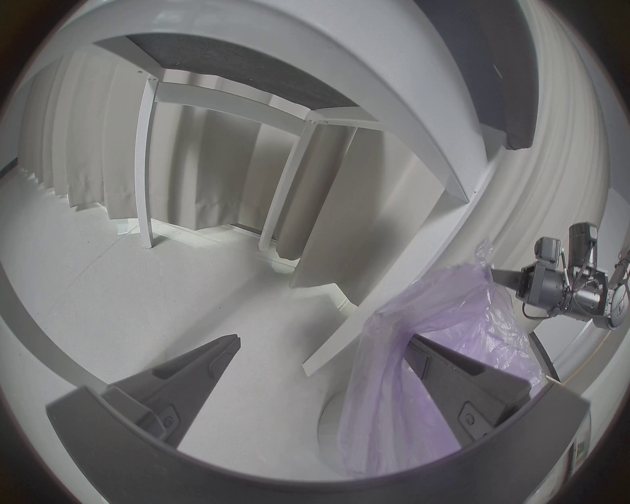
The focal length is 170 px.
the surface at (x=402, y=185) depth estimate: 34.1 cm
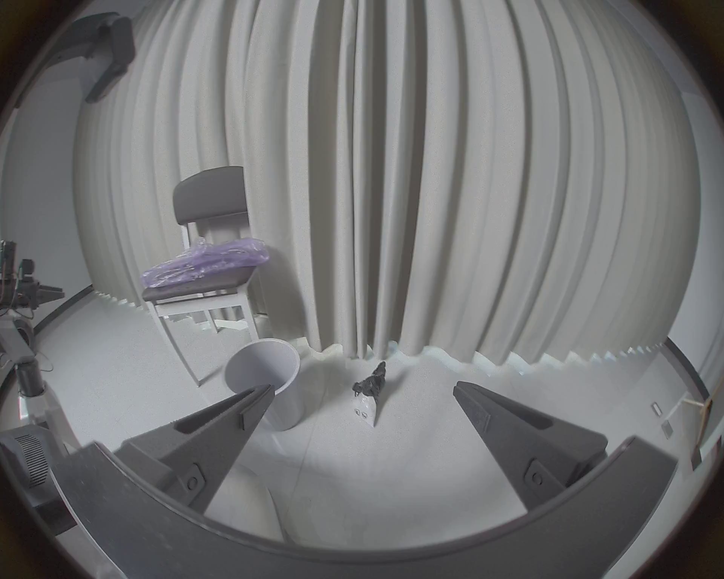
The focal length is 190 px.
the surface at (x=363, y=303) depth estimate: 67.6 cm
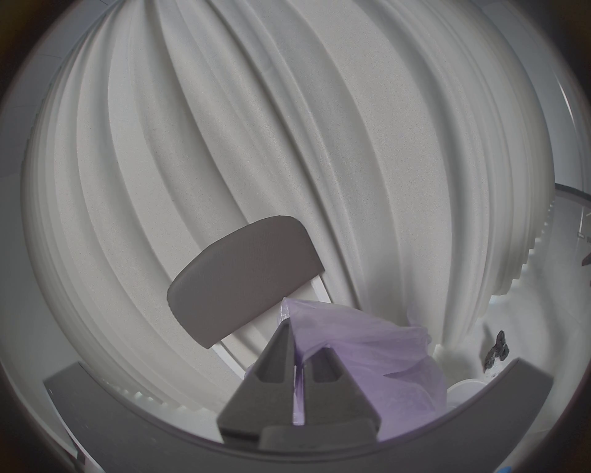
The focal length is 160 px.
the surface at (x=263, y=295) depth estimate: 37.1 cm
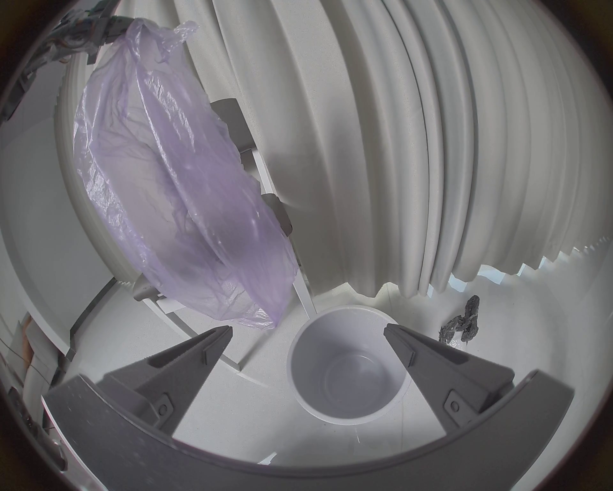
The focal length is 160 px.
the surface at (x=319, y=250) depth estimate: 55.8 cm
